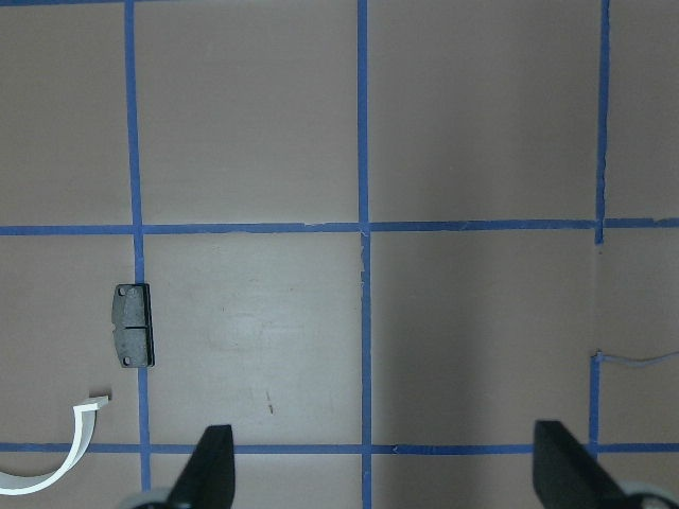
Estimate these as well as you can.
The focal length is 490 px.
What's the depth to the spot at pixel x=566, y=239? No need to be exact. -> 0.51 metres.
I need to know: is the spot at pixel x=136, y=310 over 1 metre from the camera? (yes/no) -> No.
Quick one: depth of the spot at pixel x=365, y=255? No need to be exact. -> 0.52 metres.
